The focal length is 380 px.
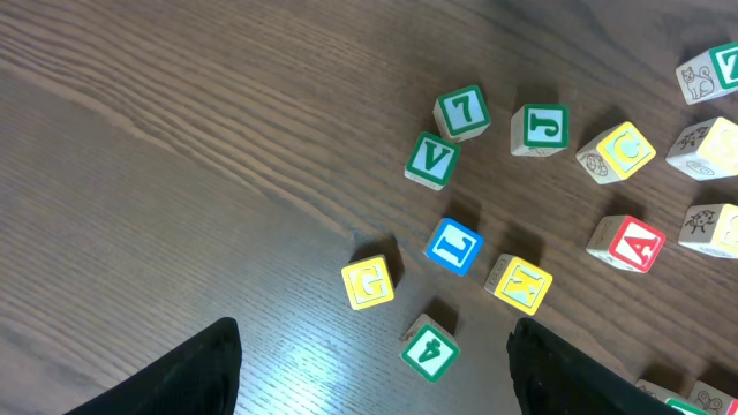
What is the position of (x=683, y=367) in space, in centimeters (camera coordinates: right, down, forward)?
(22.5, 11.5, 26.8)

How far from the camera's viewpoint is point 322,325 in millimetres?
286

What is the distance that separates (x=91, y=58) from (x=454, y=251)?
0.335 metres

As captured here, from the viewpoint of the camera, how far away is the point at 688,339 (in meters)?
0.269

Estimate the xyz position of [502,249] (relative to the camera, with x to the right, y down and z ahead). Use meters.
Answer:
(0.098, 0.031, 0.281)

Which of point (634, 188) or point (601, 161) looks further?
point (634, 188)

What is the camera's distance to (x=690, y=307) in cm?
27.0

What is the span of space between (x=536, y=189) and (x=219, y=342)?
0.843ft

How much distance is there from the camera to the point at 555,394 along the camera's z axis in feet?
0.244

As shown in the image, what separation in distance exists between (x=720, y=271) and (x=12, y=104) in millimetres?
574

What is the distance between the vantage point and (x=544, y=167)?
282 millimetres

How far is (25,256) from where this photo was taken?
30.3 cm

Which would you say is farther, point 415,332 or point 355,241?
point 355,241

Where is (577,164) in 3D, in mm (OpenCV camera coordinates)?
(155, -33, 281)

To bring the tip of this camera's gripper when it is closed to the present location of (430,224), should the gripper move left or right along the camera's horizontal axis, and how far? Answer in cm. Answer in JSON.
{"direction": "right", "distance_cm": 4.6}

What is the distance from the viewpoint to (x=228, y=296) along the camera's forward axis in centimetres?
29.1

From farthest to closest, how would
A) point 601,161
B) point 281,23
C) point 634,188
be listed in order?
point 281,23 > point 634,188 > point 601,161

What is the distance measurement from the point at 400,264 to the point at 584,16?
238mm

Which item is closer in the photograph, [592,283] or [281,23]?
[592,283]

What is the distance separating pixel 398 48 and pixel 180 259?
9.44 inches

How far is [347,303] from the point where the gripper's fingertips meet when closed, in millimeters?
195

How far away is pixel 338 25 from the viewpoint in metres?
0.299

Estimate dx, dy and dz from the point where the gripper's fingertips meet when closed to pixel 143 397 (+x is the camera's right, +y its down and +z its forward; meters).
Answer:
(-0.035, -0.004, -0.037)

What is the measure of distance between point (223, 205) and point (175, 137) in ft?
0.226

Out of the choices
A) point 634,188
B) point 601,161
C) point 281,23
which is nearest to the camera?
point 601,161

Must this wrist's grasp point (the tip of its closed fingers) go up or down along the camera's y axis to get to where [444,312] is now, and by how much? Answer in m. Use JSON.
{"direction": "down", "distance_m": 0.045}

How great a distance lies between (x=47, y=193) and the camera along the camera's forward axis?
1.003ft
